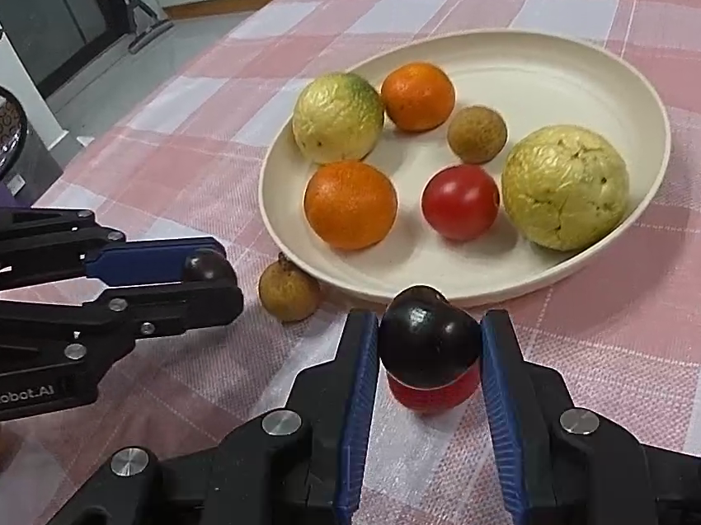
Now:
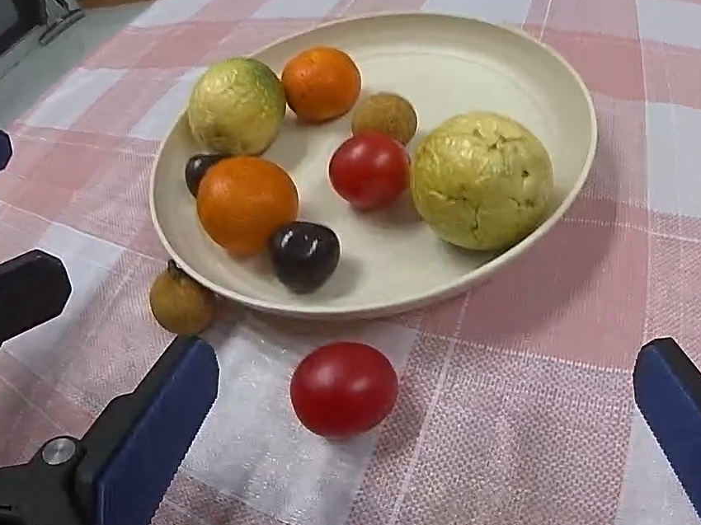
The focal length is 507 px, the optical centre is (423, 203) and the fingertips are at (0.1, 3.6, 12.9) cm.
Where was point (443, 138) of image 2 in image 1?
[531, 147]
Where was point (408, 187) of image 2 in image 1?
[499, 192]
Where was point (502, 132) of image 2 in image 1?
[584, 142]
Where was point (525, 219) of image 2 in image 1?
[603, 222]
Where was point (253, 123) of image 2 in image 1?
[353, 133]
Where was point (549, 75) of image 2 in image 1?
[628, 90]
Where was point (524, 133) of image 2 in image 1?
[604, 143]
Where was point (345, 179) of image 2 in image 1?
[441, 184]
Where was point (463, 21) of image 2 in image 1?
[549, 38]
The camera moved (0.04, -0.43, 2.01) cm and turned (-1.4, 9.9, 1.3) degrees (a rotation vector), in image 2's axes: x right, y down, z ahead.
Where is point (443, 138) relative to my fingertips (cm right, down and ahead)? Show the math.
In image 1: (531, 147)
Lens distortion: small
With the camera's turn undone = (531, 147) rotated by (1.4, -9.9, -1.3) degrees = (441, 134)
Parallax in y = 134 - 138 = -4 px, too small to triangulate
Depth ~ 16.9 cm
Right of the camera = (x - centre x) * depth / focal length = (443 - 423) * 16.9 / 507 = 0.7 cm
Down from the camera = (y - centre y) * depth / focal length = (138 - 203) * 16.9 / 507 = -2.2 cm
Offset = (right, down, depth) - fingertips = (0.7, -2.2, 16.9) - (0.1, 3.6, 12.9) = (0.6, -5.8, 4.0) cm
Between the fingers? no
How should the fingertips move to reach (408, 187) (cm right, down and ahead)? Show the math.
In image 1: (499, 192)
Lens distortion: small
With the camera's turn undone = (499, 192) rotated by (1.4, -9.9, -1.3) degrees = (410, 179)
Parallax in y = 179 - 187 = -8 px, too small to triangulate
Depth ~ 20.7 cm
Right of the camera = (x - centre x) * depth / focal length = (408 - 423) * 20.7 / 507 = -0.6 cm
Down from the camera = (y - centre y) * depth / focal length = (187 - 203) * 20.7 / 507 = -0.7 cm
Offset = (right, down, depth) - fingertips = (-0.6, -0.7, 20.7) - (0.1, 3.6, 12.9) = (-0.7, -4.3, 7.8) cm
Between the fingers? no
